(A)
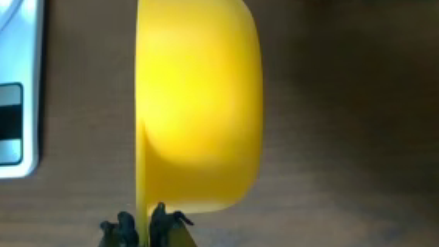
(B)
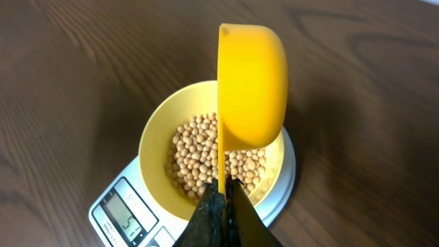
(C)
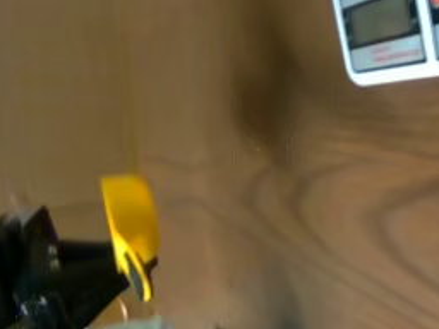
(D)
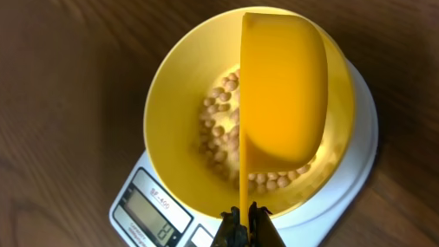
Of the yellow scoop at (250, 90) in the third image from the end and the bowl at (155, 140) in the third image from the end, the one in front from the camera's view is the yellow scoop.
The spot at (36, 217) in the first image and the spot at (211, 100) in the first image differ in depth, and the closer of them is the spot at (211, 100) in the first image.
